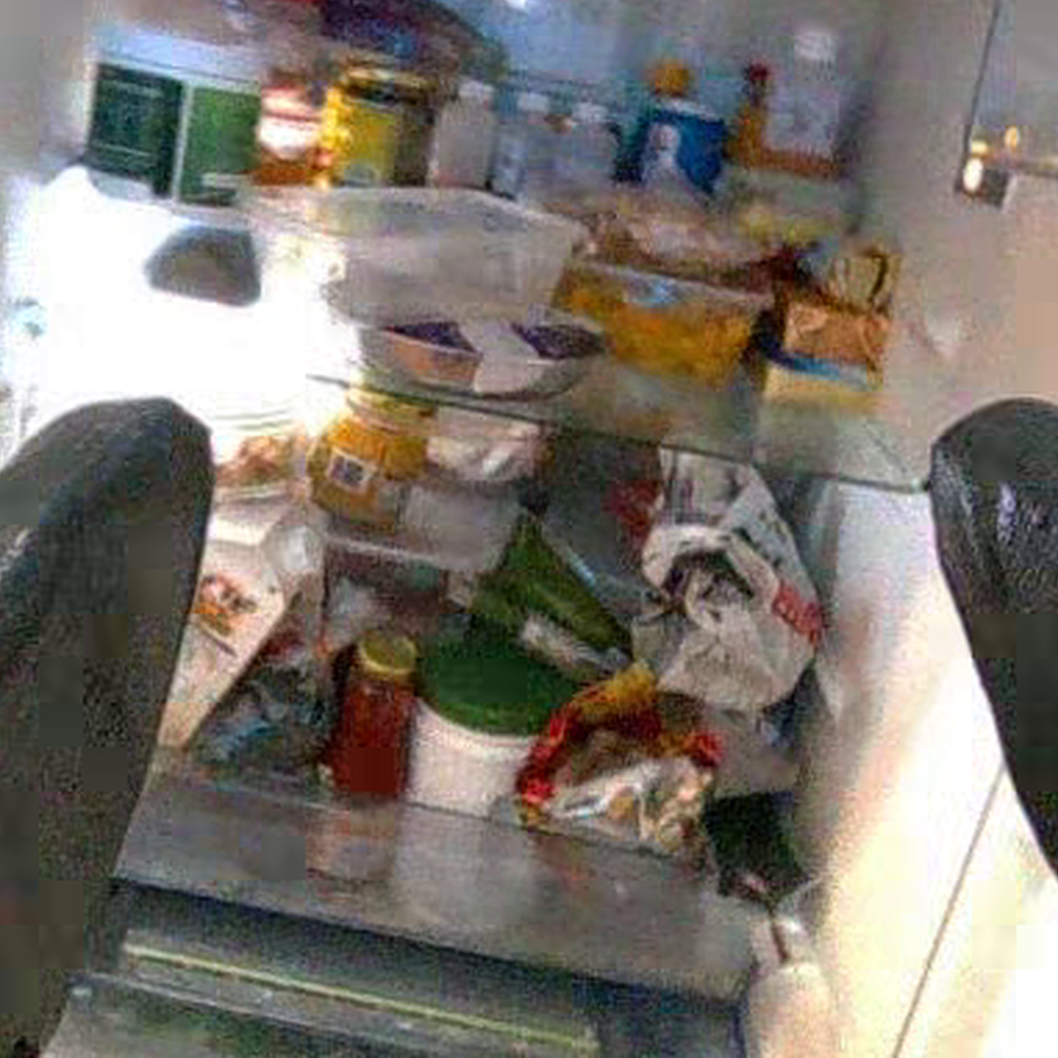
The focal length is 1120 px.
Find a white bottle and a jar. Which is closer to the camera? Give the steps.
White bottle: at (462, 154), depth: about 75.4 cm
Jar: at (367, 753), depth: about 62.6 cm
Depths: 62.6 < 75.4
Closer: jar
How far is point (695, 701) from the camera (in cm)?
62.0
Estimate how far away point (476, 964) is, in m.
0.65
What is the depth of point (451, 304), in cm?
57.9
